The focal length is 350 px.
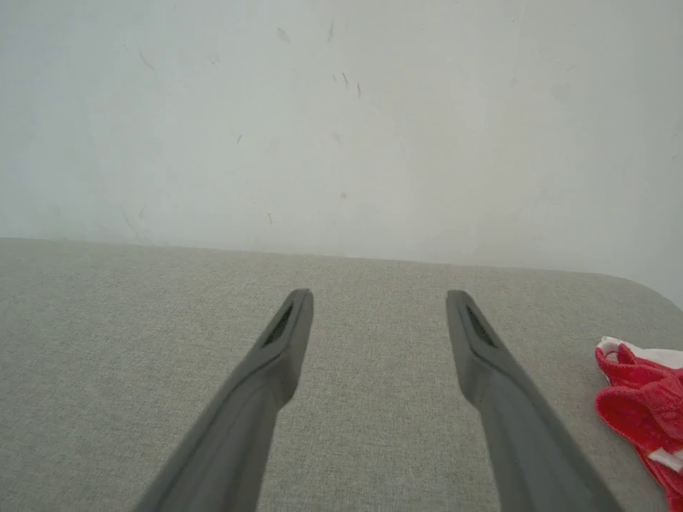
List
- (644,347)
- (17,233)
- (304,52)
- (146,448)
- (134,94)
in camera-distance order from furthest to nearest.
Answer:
(17,233)
(134,94)
(304,52)
(644,347)
(146,448)

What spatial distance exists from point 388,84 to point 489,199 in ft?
0.715

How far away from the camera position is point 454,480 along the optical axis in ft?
0.663

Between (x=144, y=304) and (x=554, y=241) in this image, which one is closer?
(x=144, y=304)

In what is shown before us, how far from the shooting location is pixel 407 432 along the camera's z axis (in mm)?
229

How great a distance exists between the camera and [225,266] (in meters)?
0.440

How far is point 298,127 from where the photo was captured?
1.660 ft

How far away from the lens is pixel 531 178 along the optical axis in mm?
480

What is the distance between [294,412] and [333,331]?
0.087 metres

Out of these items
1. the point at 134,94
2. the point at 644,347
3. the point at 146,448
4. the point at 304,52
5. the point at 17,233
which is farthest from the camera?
the point at 17,233

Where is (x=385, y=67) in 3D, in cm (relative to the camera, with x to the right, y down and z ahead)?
(5.6, -24.2, 44.5)

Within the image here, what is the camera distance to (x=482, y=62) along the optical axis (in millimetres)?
419

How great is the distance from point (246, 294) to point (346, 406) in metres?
0.175

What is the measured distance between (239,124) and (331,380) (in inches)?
15.90

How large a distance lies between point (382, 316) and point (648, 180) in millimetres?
445

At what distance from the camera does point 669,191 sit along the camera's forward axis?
449 mm

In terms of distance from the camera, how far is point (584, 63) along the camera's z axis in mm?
397

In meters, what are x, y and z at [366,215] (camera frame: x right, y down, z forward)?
(0.038, -0.065, 0.558)

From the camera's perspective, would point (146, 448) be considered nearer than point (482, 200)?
Yes

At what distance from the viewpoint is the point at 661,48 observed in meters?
0.370

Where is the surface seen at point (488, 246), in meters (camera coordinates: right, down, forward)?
(0.235, -0.016, 0.546)

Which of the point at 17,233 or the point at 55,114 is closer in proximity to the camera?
the point at 55,114

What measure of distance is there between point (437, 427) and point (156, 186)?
1.859 ft
